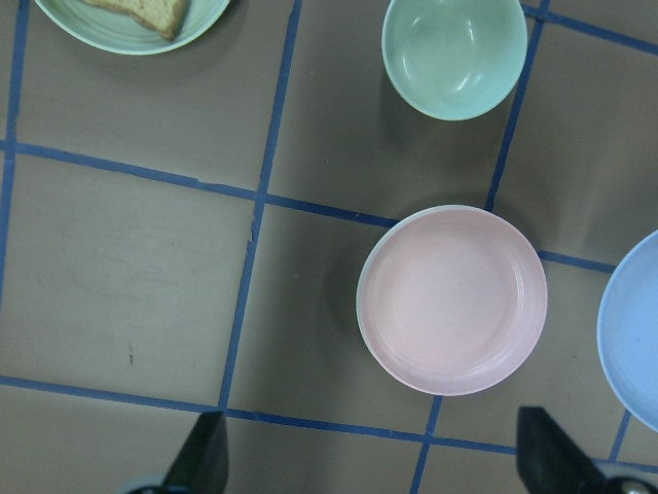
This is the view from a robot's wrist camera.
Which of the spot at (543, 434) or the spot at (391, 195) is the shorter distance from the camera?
spot at (543, 434)

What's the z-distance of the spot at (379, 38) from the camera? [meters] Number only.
0.477

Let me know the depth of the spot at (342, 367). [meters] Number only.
0.537

